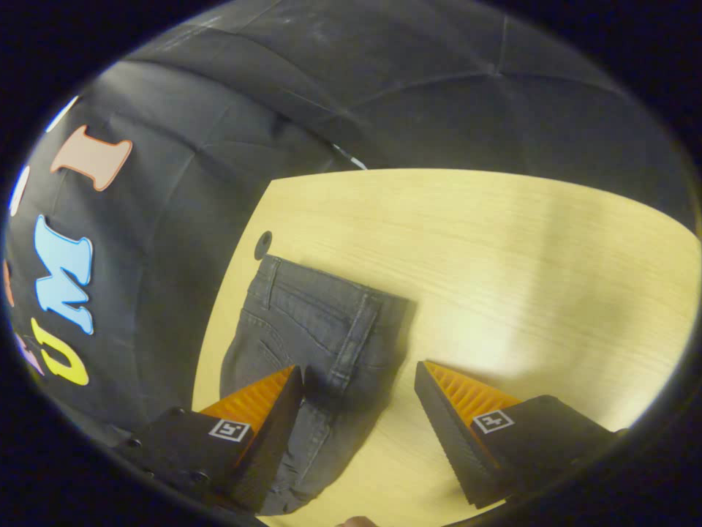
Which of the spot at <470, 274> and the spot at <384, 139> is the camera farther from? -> spot at <384, 139>
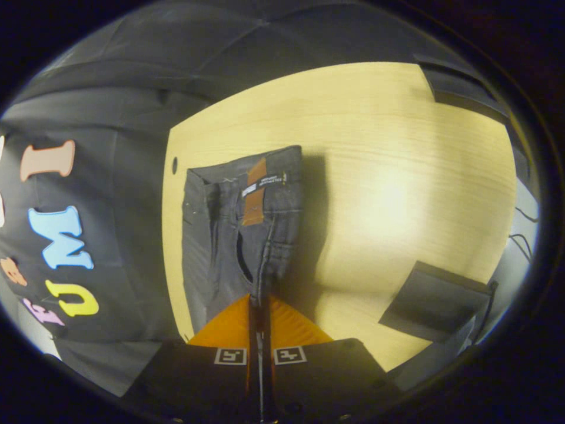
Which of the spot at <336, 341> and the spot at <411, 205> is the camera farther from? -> spot at <411, 205>
